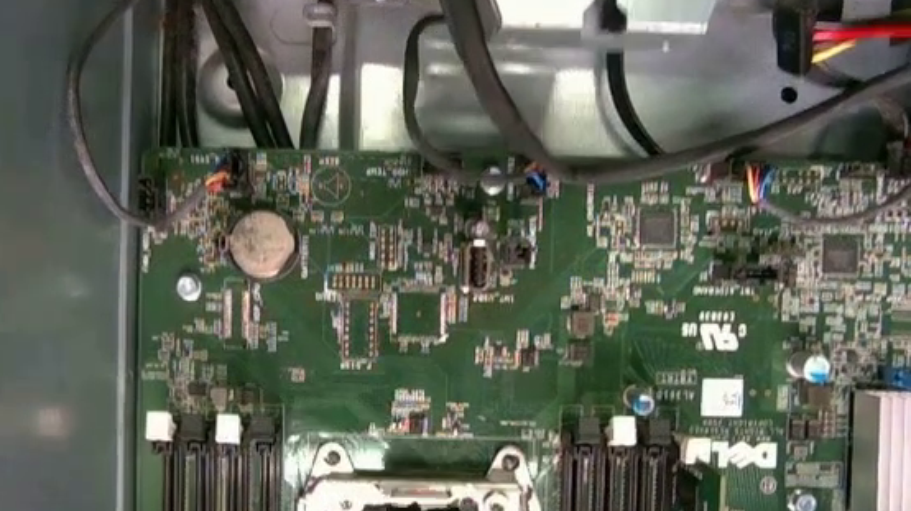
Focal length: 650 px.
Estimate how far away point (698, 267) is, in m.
0.204
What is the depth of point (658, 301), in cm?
20.4
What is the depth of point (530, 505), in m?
0.203
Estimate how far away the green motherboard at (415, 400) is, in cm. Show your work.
Actual size ≈ 22.5 cm
Opposite edges: (140, 392), (852, 415)
Apparent size = √((852 - 140)² + (415 - 392)²) = 712 px
Depth = focal length · actual size / apparent size = 650 · 22.5 / 712 = 20.5 cm
